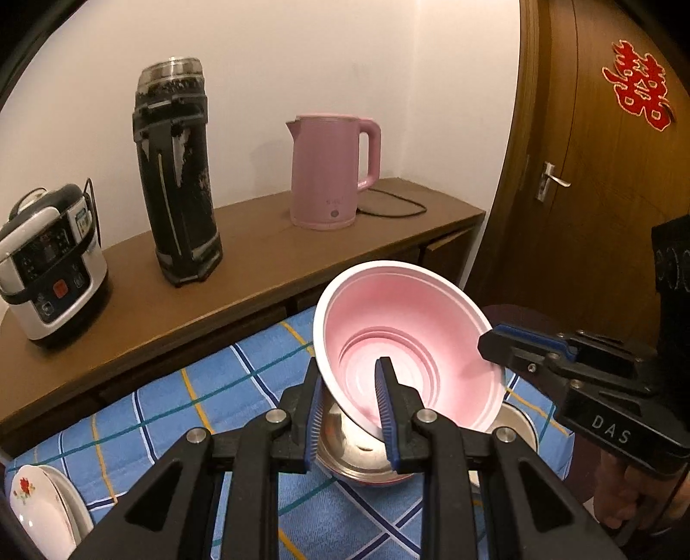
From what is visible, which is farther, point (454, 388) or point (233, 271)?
point (233, 271)

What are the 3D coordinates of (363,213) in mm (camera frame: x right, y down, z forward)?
(40, -201, 611)

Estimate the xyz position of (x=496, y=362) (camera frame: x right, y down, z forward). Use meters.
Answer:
(0.086, 0.038, 0.132)

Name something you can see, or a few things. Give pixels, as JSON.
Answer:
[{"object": "brown door", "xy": [603, 215]}, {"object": "rice cooker", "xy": [51, 266]}, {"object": "steel bowl", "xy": [362, 456]}]

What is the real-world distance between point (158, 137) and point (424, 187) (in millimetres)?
867

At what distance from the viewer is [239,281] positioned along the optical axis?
37.3cm

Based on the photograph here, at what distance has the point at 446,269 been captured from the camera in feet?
2.414

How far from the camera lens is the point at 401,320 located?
0.620 feet

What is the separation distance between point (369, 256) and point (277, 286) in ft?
0.614

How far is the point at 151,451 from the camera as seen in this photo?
19.6 centimetres

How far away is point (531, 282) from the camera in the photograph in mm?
835

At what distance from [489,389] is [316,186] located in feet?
1.489

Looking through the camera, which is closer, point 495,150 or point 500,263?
point 495,150

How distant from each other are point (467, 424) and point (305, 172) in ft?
1.576

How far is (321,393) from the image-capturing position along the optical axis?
0.108 meters

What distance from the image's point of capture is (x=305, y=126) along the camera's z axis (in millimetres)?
405

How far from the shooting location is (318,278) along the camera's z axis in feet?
1.369

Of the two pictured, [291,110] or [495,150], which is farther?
[495,150]
